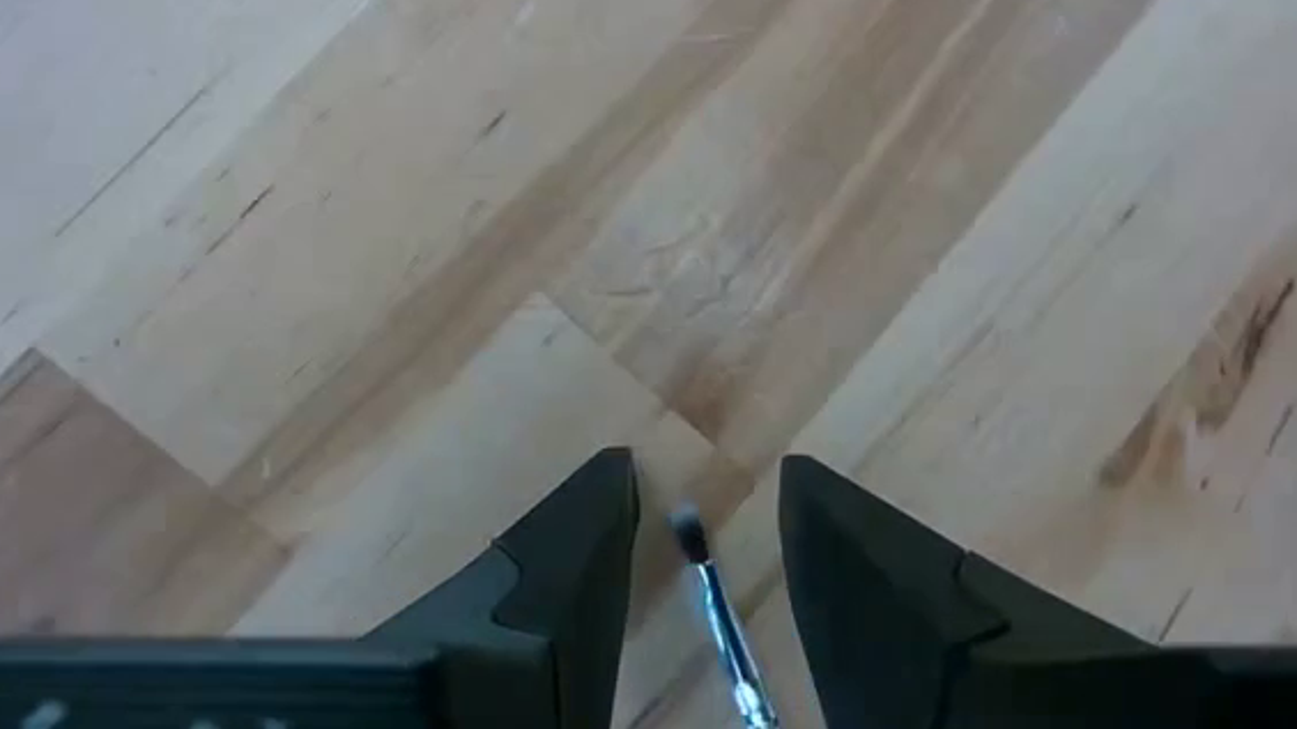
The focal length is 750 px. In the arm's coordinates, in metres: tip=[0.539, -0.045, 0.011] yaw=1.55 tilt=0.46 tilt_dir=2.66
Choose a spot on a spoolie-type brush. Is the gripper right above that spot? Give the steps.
Spoolie-type brush: pixel (686, 525)
Spot straight below the gripper: (717, 492)
Offset right in the picture ≈ -0.006 m
Offset up in the picture ≈ -0.004 m
Picture right, in the arm's axes = (cos(yaw), sin(yaw)) = (cos(1.55), sin(1.55)) = (0.021, 1.000)
Picture up, in the arm's axes = (-sin(yaw), cos(yaw)) = (-1.000, 0.021)
Move = offset right × picture right + offset up × picture up = -0.006 × (0.021, 1.000) + (-0.004) × (-1.000, 0.021) = (0.004, -0.006) m
Target = tip + move = (0.539, -0.045) + (0.004, -0.006) = (0.543, -0.051) m
Distance to move = √(0.004² + (-0.006)²) = 0.007 m
Lined up (within 0.02 m)? 0.007 < 0.02, so yes
